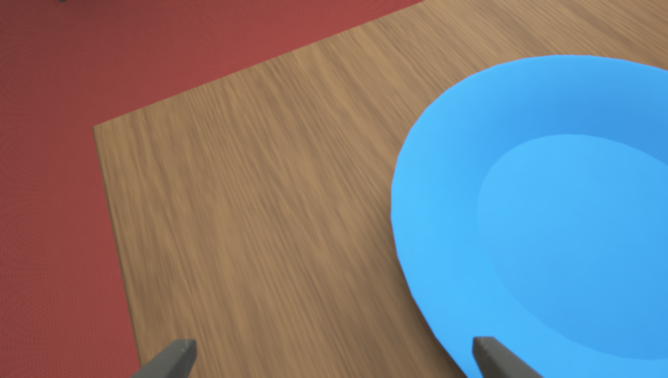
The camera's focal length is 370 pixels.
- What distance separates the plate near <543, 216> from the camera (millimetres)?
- 174 mm
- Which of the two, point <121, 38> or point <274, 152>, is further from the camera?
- Point <121, 38>
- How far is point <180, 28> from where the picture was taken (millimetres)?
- 1386 mm
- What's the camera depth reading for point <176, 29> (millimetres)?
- 1385 mm
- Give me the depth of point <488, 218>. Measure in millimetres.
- 175 mm
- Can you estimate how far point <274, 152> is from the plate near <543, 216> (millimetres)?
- 137 mm
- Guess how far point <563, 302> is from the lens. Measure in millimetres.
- 154 mm
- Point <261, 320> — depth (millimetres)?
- 162 mm
